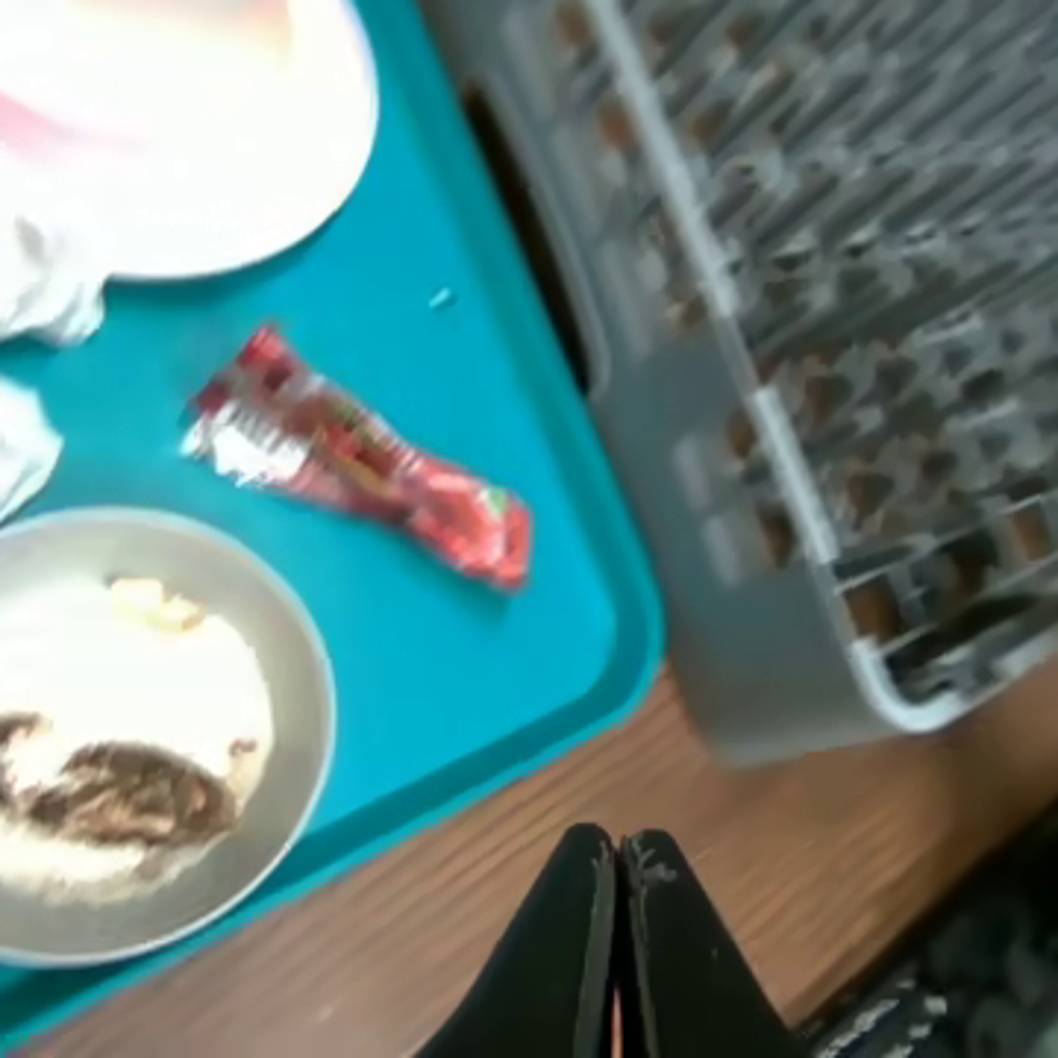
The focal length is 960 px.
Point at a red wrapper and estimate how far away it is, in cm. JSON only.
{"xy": [286, 436], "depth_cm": 33.8}
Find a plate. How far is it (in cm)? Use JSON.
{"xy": [183, 210], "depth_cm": 33.6}
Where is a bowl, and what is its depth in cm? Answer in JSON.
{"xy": [104, 542], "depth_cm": 28.6}
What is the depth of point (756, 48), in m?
0.495
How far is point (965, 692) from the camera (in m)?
0.358
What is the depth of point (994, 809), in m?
0.489
